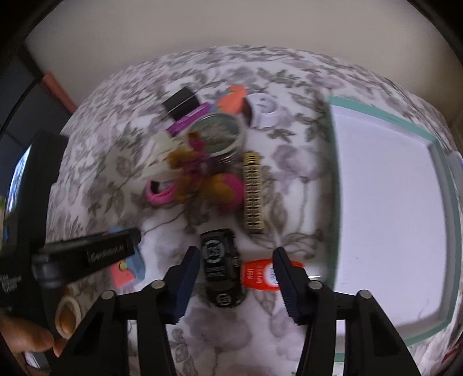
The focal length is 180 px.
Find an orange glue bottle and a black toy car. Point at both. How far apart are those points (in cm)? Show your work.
Orange glue bottle: at (262, 276), depth: about 13.5 cm
Black toy car: at (222, 272), depth: about 13.6 cm
Gap in the image plane: about 3.2 cm
Depth gap = 13.6 - 13.5 = 0.1 cm
Distance = sqrt(gap in the image plane^2 + depth gap^2) = sqrt(3.2^2 + 0.1^2) = 3.2 cm
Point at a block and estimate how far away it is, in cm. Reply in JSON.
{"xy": [126, 268], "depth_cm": 15.5}
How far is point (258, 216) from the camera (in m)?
0.154
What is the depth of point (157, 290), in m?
0.071
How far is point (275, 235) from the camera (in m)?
0.164
